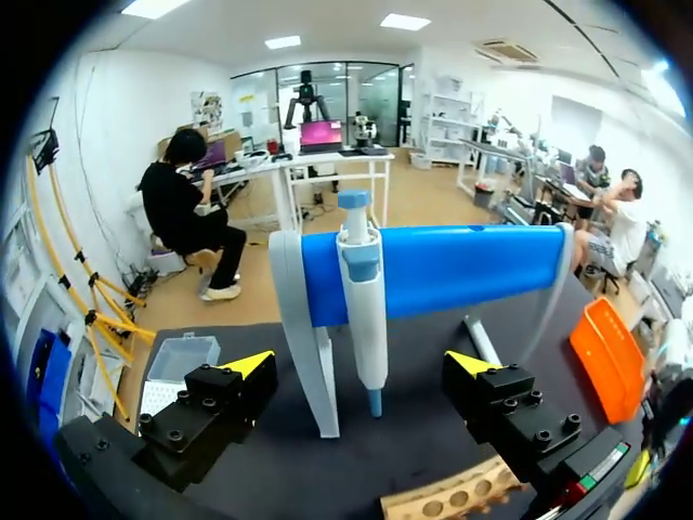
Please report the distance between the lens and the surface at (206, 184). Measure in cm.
Approximately 119.3 centimeters

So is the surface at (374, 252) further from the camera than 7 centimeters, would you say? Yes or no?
Yes

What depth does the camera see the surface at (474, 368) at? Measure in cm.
Approximately 8.1 centimeters

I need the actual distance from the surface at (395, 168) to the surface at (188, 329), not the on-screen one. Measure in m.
Approximately 3.879 meters

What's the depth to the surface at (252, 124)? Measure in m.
Approximately 4.065 meters

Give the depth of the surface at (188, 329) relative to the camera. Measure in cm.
Approximately 38.4 centimeters

